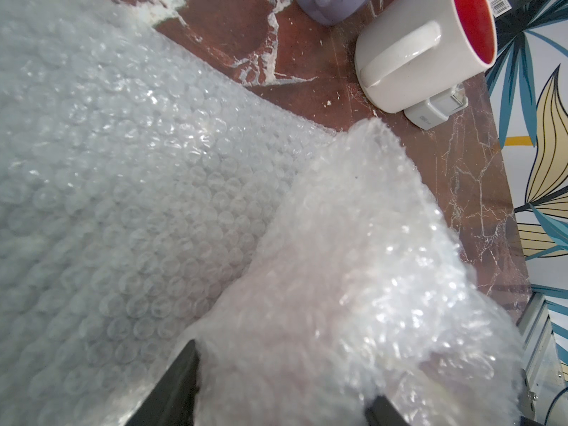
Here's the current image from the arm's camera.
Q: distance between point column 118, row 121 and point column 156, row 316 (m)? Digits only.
0.091

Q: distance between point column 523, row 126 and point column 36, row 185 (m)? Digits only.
0.684

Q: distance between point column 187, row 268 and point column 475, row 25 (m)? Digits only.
0.293

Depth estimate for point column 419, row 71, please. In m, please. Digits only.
0.202

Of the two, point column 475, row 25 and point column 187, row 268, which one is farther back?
point column 475, row 25

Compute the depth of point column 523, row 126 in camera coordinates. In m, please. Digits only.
0.483

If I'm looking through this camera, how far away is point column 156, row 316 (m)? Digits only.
0.110

